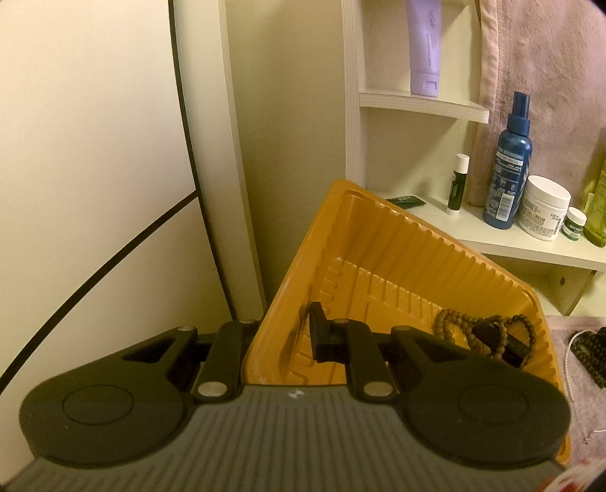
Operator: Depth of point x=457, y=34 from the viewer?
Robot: 23.9 centimetres.
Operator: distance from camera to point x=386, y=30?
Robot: 27.2 centimetres.
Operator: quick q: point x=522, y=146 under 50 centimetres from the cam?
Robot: Yes.
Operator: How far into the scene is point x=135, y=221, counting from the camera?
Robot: 31.5 centimetres.
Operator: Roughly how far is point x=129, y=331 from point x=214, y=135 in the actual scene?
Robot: 30.3 centimetres.
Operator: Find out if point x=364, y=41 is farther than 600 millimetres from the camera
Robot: No.
